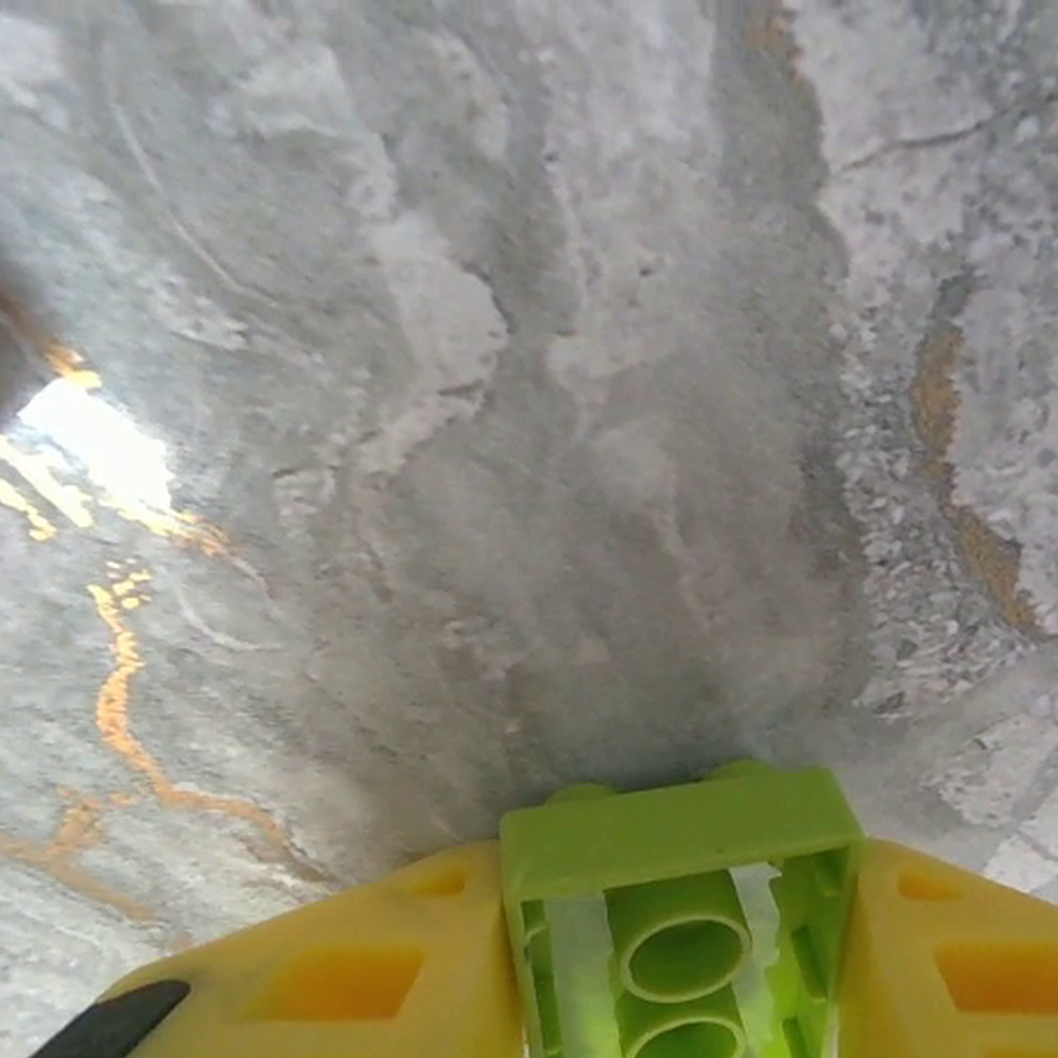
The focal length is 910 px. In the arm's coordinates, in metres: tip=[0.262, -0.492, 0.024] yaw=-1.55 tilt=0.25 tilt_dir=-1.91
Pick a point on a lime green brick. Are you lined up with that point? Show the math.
Lime green brick: at (681, 886)
Going straight down, the gripper lands at: (677, 892)
Gap right in the picture ≈ -0.001 m
Gap up in the picture ≈ 0.010 m
Picture right, in the arm's axes = (cos(yaw), sin(yaw)) = (cos(-1.55), sin(-1.55)) = (0.021, -1.000)
Picture up, in the arm's axes = (-sin(yaw), cos(yaw)) = (1.000, 0.021)
Move = gap right × picture right + gap up × picture up = -0.001 × (0.021, -1.000) + 0.010 × (1.000, 0.021) = (0.010, 0.001) m
Target = tip + move = (0.262, -0.492) + (0.010, 0.001) = (0.272, -0.491) m
Distance to move = √(0.010² + 0.001²) = 0.010 m
Lined up (within 0.02 m)? 0.010 < 0.02, so yes
